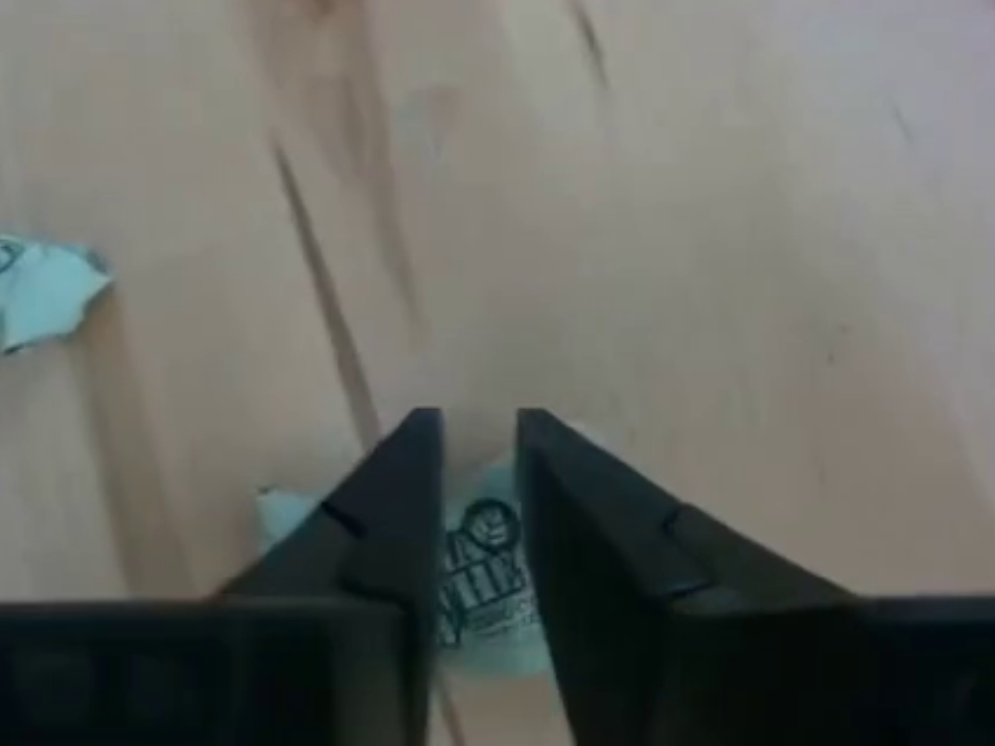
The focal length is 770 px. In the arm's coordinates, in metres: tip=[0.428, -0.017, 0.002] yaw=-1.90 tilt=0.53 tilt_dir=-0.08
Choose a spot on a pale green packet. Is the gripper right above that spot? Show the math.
Pale green packet: at (491, 641)
Spot straight below the gripper: (499, 447)
Error right in the image ≈ -0.002 m
Error up in the image ≈ -0.029 m
Image right, in the arm's axes = (cos(yaw), sin(yaw)) = (cos(-1.90), sin(-1.90)) = (-0.323, -0.946)
Image up, in the arm's axes = (-sin(yaw), cos(yaw)) = (0.946, -0.323)
Move = error right × image right + error up × image up = -0.002 × (-0.323, -0.946) + (-0.029) × (0.946, -0.323) = (-0.027, 0.011) m
Target = tip + move = (0.428, -0.017) + (-0.027, 0.011) = (0.401, -0.006) m
Distance to move = √((-0.027)² + 0.011²) = 0.029 m
Lined up (within 0.02 m)? 0.029 ≥ 0.02, so no
